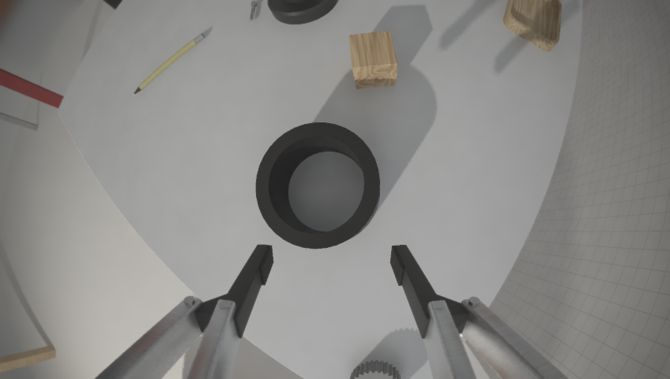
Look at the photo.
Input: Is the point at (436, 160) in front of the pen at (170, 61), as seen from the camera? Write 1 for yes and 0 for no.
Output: 1
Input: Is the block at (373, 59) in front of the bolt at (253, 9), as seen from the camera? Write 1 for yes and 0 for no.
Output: 1
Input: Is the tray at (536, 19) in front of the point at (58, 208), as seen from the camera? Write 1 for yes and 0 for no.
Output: 1
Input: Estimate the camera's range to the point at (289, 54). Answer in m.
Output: about 0.279 metres
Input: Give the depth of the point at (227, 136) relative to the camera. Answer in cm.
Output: about 27.9 centimetres
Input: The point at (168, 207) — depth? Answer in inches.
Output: about 11.1 inches
